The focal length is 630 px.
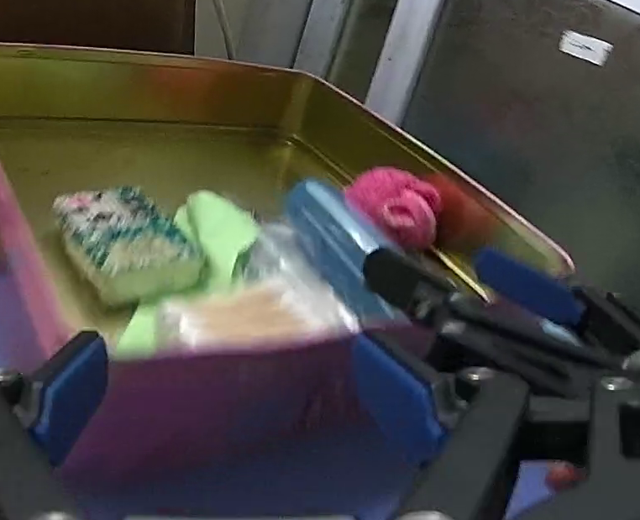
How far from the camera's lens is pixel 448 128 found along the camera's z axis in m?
0.530

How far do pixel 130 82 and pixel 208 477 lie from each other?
31.5cm

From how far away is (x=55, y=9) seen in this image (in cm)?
40.3

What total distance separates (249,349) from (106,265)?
0.353ft

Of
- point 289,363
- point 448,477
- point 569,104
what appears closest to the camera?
point 448,477

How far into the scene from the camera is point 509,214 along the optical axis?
0.376 m

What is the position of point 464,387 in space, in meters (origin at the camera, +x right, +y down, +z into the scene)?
(0.025, 0.022, 0.105)

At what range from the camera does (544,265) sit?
1.145 ft

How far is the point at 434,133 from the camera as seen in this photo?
539 millimetres

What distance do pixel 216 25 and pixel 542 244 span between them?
1.303 feet

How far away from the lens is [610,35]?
16.73 inches

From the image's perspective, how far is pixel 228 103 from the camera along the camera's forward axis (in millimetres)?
495

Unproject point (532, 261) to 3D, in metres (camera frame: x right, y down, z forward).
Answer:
(0.128, 0.003, 0.359)

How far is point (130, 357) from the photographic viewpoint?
6.87 inches

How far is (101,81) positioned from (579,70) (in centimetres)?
37.0

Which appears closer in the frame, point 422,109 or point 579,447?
point 579,447

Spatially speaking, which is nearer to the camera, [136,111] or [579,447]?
[579,447]
